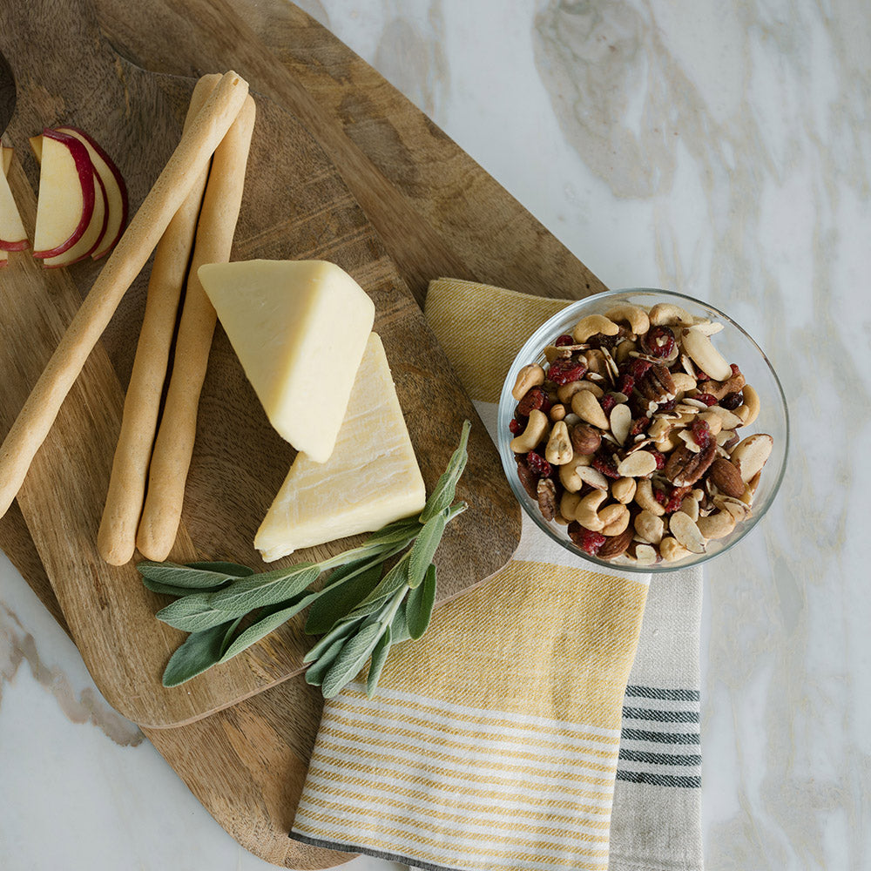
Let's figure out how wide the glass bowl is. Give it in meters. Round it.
roughly 0.12 m
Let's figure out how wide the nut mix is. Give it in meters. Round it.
roughly 0.11 m
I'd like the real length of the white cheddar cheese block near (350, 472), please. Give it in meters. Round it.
roughly 0.09 m
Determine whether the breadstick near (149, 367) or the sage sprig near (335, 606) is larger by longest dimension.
the breadstick
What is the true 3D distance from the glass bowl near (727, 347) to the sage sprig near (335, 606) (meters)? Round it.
roughly 0.21 m
